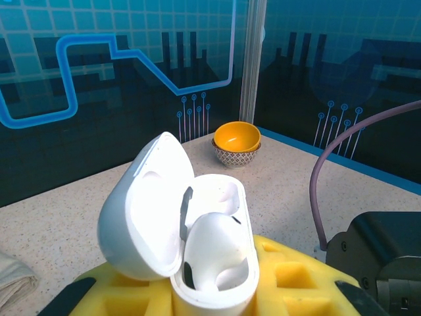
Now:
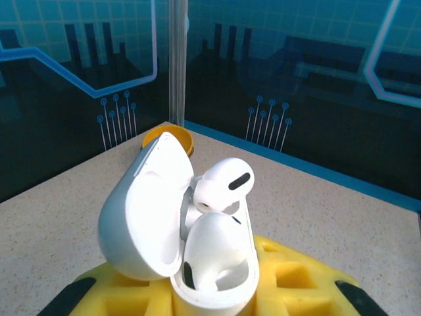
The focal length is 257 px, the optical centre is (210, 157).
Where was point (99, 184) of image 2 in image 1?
hidden
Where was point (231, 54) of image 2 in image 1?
[304, 60]
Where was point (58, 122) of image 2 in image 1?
[146, 112]
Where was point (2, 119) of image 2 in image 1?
[109, 105]
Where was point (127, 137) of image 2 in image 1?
[199, 134]
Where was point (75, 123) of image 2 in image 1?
[159, 115]
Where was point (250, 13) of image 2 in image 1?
[326, 19]
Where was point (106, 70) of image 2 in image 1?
[189, 72]
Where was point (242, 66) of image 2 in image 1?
[314, 71]
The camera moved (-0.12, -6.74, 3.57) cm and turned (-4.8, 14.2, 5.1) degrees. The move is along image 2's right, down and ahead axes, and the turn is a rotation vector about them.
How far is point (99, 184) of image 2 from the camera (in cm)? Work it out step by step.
Match in image 1: hidden, so can't triangulate
Estimated depth ≈ 55.0 cm
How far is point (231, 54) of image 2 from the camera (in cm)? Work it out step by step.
Match in image 1: (304, 60)
Lens distortion: small
Without the rotation = (304, 60) rotated by (4.8, -14.2, -5.1) degrees = (229, 35)
Shift in y = 35 - 54 = -19 px
Pixels from centre = 35 - 157 = -122 px
Depth = (focal length · move down - pixels from centre · move ahead) / shift = (257 · (-6.74) - (-122) · 3.57) / (-19) = (-1732.18 - (-435.54)) / (-19) = -1296.64 / (-19) = 68.2 cm
